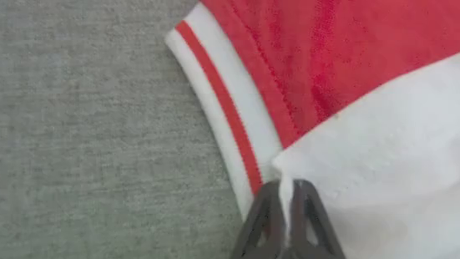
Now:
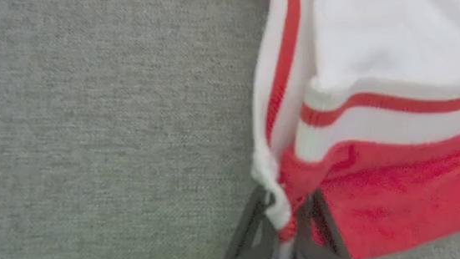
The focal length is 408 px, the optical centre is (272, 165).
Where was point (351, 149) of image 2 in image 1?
moved
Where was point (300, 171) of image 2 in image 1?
moved
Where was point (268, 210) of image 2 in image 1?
moved
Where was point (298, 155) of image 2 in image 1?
moved
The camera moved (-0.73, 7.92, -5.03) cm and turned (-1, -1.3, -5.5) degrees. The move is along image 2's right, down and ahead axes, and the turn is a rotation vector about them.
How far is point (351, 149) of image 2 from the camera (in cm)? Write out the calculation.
Match in image 1: it moved, so can't triangulate
Estimated depth ≈ 10.8 cm
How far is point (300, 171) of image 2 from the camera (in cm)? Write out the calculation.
Match in image 1: it moved, so can't triangulate
Estimated depth ≈ 9.8 cm
